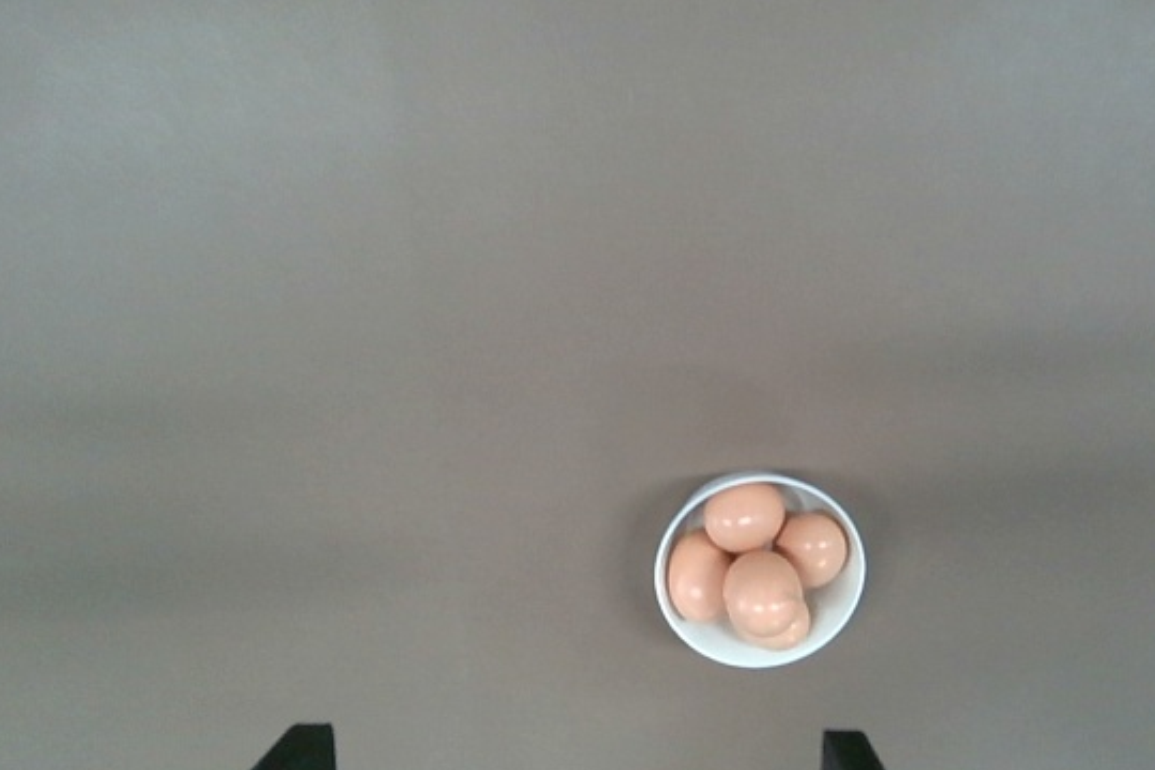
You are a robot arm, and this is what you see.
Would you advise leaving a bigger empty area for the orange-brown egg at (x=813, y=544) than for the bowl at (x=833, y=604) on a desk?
no
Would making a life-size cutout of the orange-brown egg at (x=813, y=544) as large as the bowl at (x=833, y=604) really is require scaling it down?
no
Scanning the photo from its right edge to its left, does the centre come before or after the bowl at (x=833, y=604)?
after
